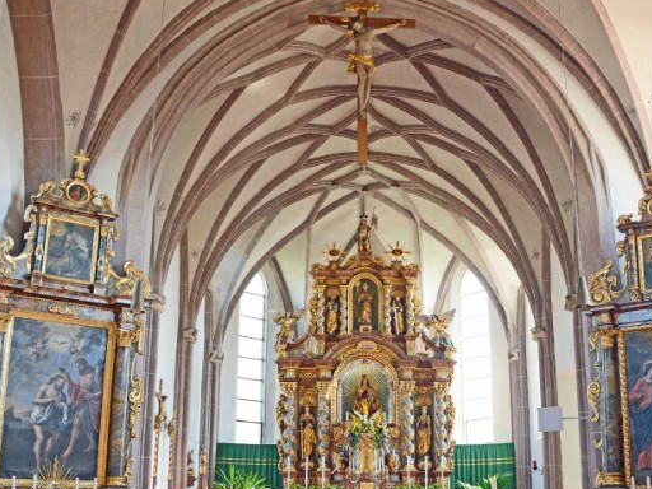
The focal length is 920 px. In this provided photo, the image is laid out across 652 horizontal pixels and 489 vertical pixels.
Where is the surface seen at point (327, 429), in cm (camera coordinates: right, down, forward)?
(6, 518, 2569)

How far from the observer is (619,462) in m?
14.6

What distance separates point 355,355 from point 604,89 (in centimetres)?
1277

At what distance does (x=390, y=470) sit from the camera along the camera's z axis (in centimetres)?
2530

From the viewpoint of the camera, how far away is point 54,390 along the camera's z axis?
14.4m

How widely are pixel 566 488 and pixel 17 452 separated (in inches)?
538

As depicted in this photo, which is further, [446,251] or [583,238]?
[446,251]

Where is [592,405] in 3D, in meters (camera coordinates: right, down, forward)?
(4.46, 2.69, 15.15)

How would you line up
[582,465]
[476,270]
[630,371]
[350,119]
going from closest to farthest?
[630,371]
[582,465]
[350,119]
[476,270]

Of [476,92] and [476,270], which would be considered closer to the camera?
[476,92]

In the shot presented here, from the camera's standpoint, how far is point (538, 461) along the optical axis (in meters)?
24.2

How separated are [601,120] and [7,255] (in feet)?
33.1

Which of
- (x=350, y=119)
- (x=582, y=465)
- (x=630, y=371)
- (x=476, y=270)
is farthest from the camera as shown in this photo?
(x=476, y=270)

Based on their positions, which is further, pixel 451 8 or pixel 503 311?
pixel 503 311

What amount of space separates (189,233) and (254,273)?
15.0ft

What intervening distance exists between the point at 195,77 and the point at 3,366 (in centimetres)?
615

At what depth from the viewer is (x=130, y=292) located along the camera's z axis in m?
15.4

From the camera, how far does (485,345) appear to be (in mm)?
28992

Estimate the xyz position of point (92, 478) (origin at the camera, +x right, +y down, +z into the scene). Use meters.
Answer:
(-3.61, 3.62, 14.42)

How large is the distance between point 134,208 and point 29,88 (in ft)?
8.72

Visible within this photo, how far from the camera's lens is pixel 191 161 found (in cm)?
2002

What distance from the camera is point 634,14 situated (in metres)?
15.0

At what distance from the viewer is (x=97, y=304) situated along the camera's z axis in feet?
49.4
